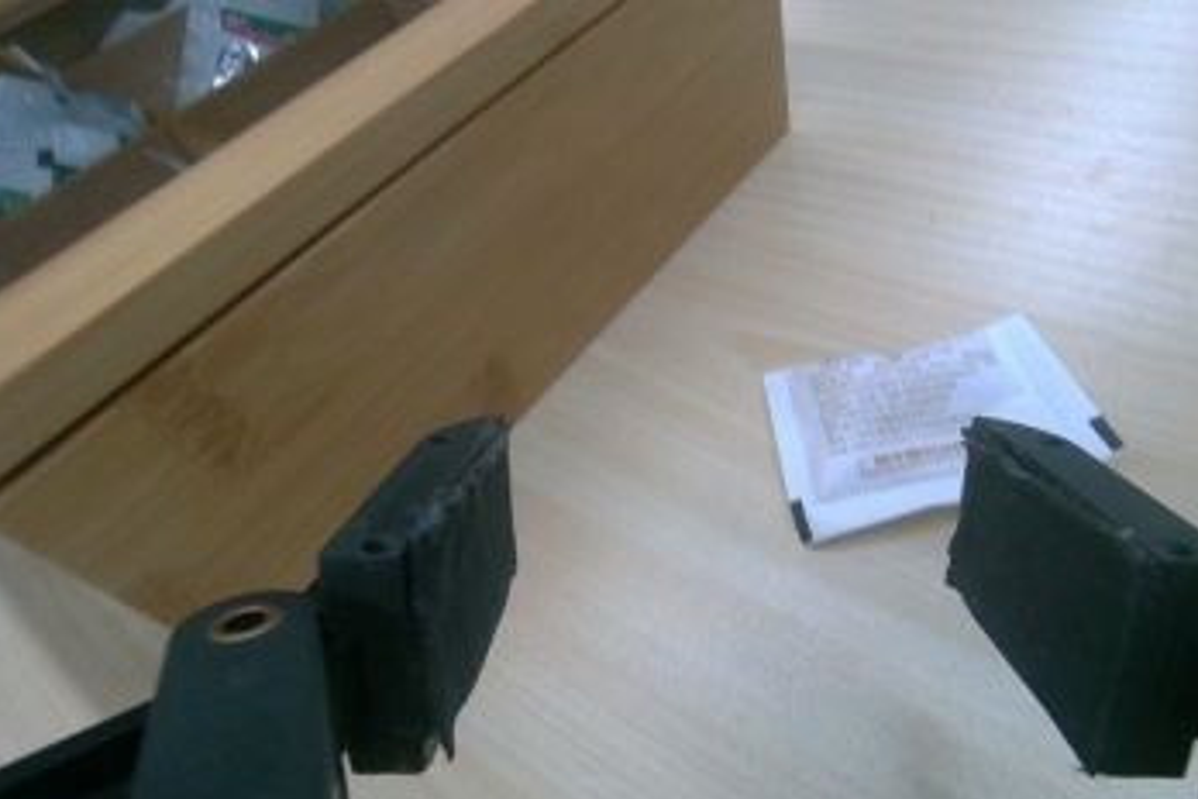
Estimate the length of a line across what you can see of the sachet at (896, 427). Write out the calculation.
Physical size ≈ 7.2 cm
Opposite edges: (779, 463), (1073, 375)
Apparent size = √((1073 − 779)² + (463 − 375)²) = 307 px
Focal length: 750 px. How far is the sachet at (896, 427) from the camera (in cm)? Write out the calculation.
Depth = focal length × physical size ÷ apparent size = 750 × 7.2 ÷ 307 = 17.6 cm
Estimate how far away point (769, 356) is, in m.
0.20
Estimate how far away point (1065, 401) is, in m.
0.17
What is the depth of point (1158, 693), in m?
0.07
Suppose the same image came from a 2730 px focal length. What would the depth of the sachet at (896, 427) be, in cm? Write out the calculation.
Depth = focal length × physical size ÷ apparent size = 2730 × 7.2 ÷ 307 = 64.0 cm
